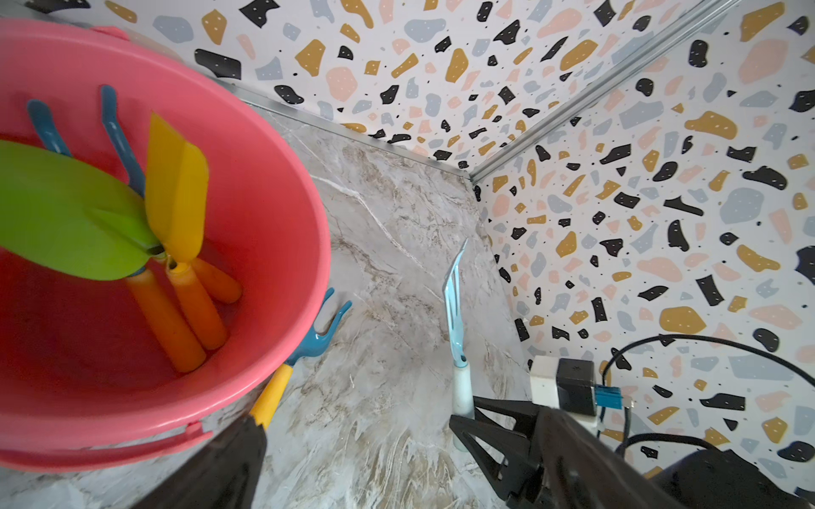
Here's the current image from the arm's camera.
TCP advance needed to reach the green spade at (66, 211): 101 millimetres
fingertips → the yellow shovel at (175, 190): 192 millimetres
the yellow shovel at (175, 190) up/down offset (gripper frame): 46 millimetres up
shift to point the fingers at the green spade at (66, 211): 197 millimetres to the left / 40 millimetres up
